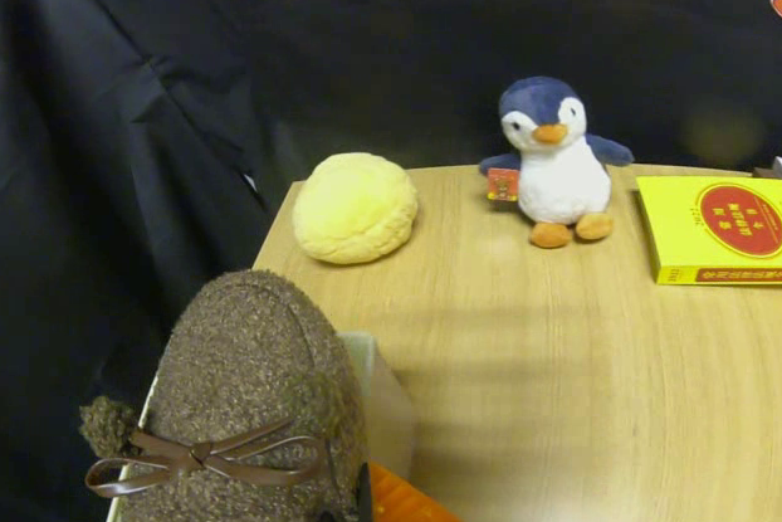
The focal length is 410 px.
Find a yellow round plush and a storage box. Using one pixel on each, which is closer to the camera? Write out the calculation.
Yellow round plush: pixel (356, 208), depth ≈ 48.3 cm
Storage box: pixel (389, 413), depth ≈ 30.2 cm
Compare the depths: 30.2 < 48.3
Answer: storage box
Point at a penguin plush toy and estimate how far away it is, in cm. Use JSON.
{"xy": [562, 155], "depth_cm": 39.3}
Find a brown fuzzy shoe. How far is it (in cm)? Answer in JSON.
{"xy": [244, 457], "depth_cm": 11.9}
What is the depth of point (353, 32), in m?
0.55
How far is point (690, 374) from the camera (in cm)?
31.0
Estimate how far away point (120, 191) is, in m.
0.76
